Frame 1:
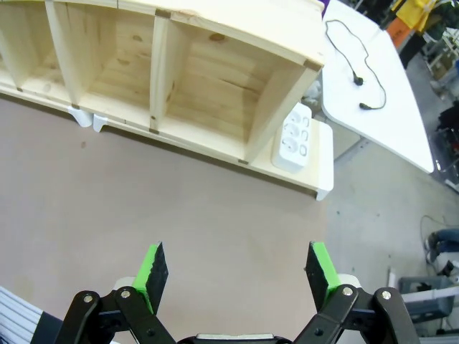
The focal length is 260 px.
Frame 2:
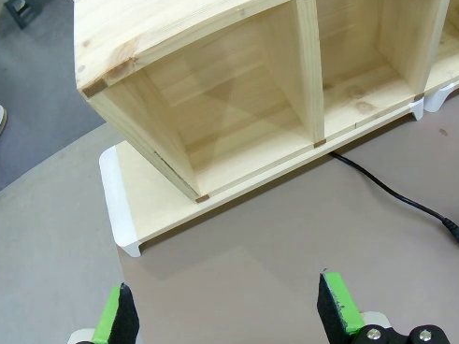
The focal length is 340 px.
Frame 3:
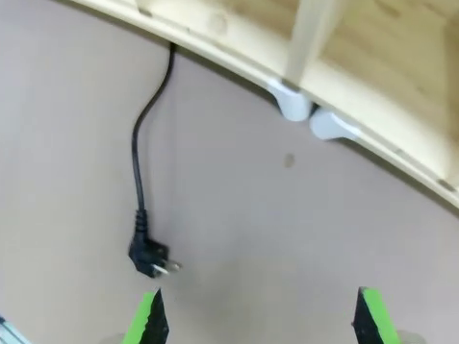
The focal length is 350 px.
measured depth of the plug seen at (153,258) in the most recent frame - 34 centimeters
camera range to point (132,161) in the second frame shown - 57 centimeters
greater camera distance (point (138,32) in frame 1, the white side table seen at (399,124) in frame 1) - the white side table seen at (399,124) in frame 1
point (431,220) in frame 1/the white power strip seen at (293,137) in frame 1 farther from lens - point (431,220) in frame 1
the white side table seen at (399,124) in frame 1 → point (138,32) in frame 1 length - 99 centimeters
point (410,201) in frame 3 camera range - 36 centimeters
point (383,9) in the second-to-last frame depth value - 44 centimeters
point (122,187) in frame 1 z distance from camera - 49 centimeters
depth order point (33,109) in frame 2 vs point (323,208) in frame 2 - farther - point (33,109) in frame 2
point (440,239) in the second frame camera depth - 43 centimeters
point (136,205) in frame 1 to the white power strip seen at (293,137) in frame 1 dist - 36 centimeters
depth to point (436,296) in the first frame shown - 109 centimeters
